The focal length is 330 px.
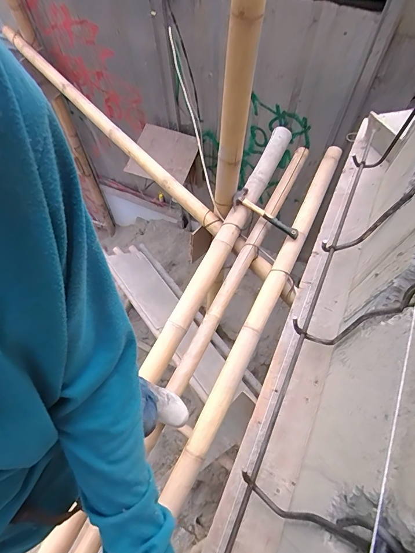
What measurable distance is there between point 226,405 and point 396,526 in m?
0.996

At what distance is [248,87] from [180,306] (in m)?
0.782

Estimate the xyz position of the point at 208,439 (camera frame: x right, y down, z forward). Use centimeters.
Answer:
(0.5, 58.5, 118.5)

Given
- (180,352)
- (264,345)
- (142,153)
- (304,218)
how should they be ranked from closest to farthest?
(304,218), (142,153), (180,352), (264,345)

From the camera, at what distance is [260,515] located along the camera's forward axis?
1.500 ft

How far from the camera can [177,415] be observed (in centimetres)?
113.4

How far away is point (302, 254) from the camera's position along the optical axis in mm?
2845

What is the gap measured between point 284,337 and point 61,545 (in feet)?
3.394

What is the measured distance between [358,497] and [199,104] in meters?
1.967

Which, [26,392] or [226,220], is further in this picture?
[226,220]

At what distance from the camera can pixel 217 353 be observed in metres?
2.262

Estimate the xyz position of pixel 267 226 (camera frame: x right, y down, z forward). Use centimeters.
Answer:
(26.4, -21.8, 144.9)

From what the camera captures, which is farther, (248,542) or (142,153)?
(142,153)

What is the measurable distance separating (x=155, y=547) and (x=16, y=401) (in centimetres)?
23.7

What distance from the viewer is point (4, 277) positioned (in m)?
0.196

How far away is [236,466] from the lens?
0.511 meters

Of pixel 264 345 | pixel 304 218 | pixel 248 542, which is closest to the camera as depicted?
pixel 248 542

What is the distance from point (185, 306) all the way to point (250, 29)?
89.2cm

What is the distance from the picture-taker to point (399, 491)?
248 mm

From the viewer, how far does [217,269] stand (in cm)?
136.1

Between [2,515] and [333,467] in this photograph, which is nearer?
[2,515]

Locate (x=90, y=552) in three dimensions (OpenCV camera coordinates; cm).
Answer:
(-37.0, 87.2, 104.3)

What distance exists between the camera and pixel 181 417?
1.135 m
